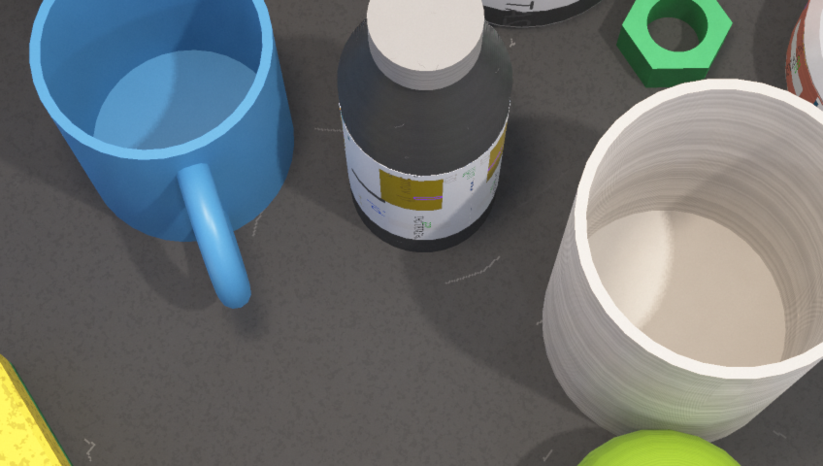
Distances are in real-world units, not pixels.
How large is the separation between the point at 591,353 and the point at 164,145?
0.171 meters

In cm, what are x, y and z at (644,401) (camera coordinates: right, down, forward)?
(6.6, 4.8, 44.2)

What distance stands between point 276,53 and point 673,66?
13.8cm

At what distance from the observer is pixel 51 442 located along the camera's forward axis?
18.89 inches

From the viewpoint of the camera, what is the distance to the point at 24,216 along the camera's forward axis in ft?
1.712

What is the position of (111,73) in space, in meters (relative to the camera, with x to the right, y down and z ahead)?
(-0.100, -0.053, 0.522)

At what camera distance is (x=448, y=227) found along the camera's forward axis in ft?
1.623

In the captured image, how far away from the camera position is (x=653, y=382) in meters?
0.418

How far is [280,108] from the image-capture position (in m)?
0.484

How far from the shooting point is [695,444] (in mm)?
451

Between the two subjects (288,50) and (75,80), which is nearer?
(75,80)

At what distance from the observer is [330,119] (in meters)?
0.531

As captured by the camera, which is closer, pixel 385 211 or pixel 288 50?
pixel 385 211

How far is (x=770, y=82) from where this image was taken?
1.755 feet

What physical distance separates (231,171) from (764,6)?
0.200 m

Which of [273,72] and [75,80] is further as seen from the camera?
[75,80]
